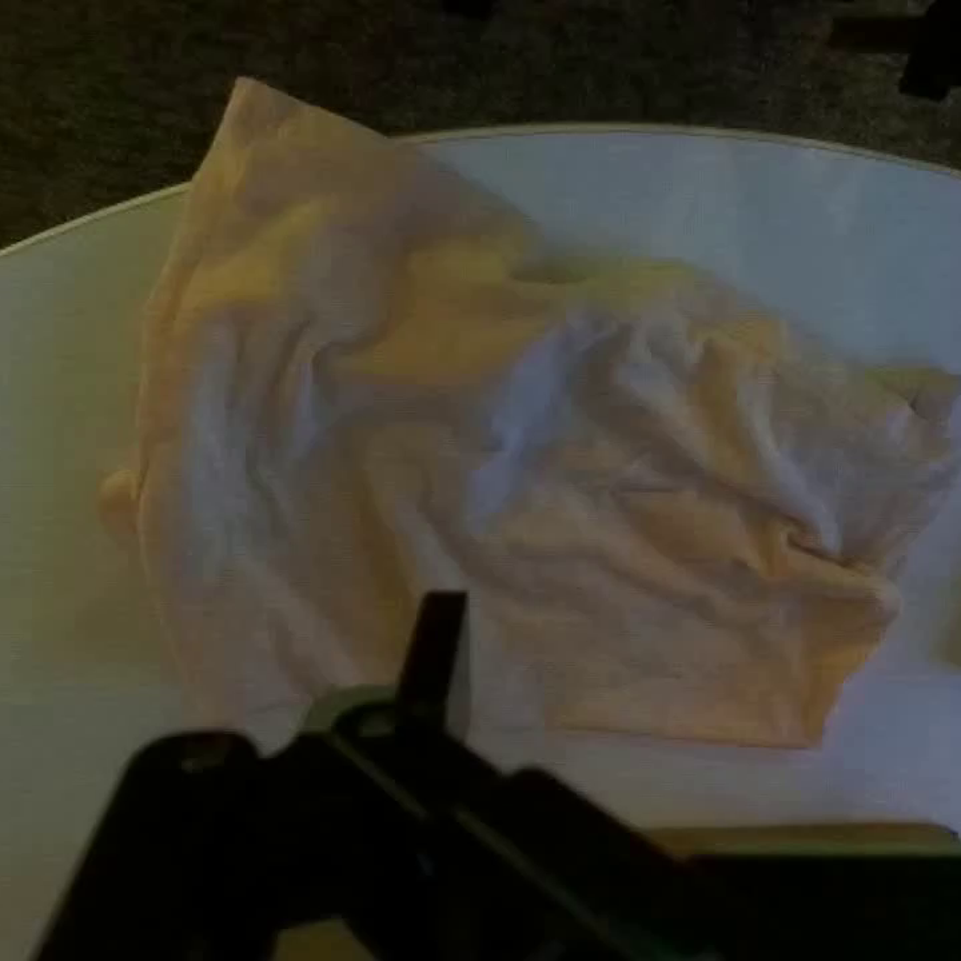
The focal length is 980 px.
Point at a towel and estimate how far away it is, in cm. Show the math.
Position in the image: (482, 411)
Opposite edges: (145, 362), (859, 664)
Span in pixels = √((859 - 145)² + (664 - 362)²) = 775 px
True span ≈ 39.9 cm
Distance = focal length · true span / span in pixels = 980 · 39.9 / 775 = 50.5 cm
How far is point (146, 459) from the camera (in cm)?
46.2
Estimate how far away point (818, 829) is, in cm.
60.7
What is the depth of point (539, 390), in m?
0.462
